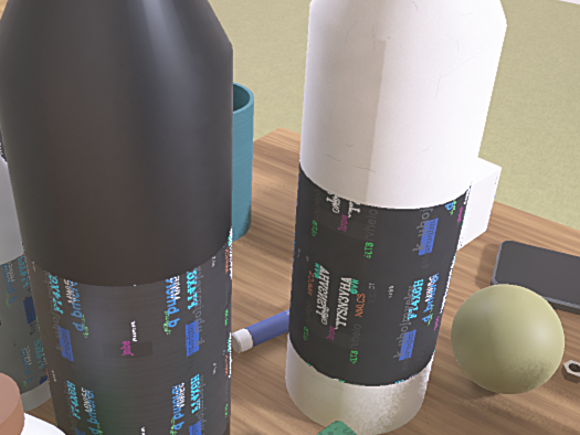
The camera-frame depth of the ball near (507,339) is 398 millimetres.
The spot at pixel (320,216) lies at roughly 339 millimetres from the camera.
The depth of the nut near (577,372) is 454 millimetres.
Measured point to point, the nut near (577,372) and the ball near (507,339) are 90 millimetres apart.
